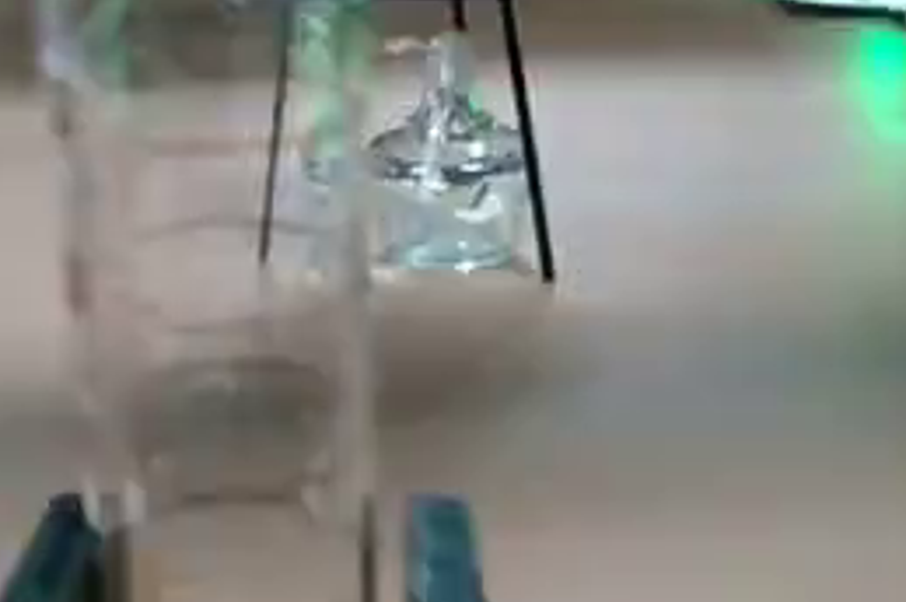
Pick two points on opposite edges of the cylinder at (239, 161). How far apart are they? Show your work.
Real size ~ 2.7 cm
Opposite edges: (65, 172), (358, 155)
Size in pixels = sqrt((358 - 65)**2 + (172 - 155)**2) = 293 px
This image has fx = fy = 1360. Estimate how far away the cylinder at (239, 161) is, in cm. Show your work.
Distance from the camera = focal length * real size / size in pixels = 1360 * 2.7 / 293 = 12.5 cm
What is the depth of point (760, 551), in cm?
37.2
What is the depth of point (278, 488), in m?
0.128
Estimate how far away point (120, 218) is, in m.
0.121
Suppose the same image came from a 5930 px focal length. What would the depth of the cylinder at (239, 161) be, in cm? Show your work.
Distance from the camera = focal length * real size / size in pixels = 5930 * 2.7 / 293 = 54.6 cm
